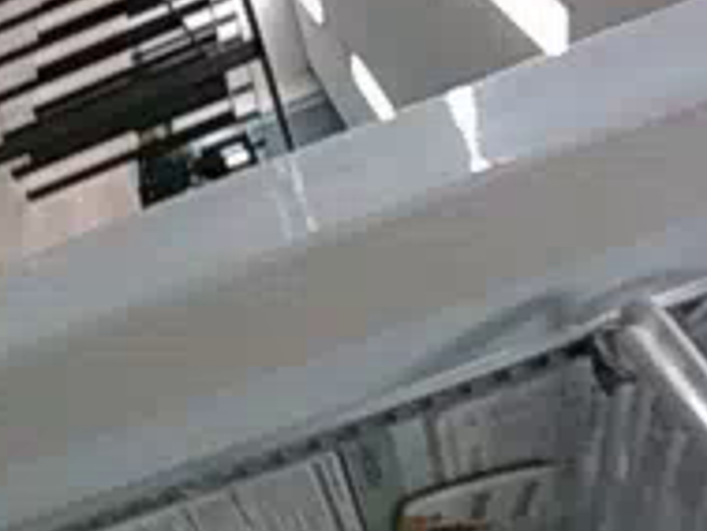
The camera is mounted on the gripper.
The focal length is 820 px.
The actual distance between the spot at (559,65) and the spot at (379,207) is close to 71 millimeters.
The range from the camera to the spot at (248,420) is 269 millimeters.
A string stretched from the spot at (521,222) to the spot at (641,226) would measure 42 millimeters.
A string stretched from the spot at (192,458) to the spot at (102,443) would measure 34 millimeters.
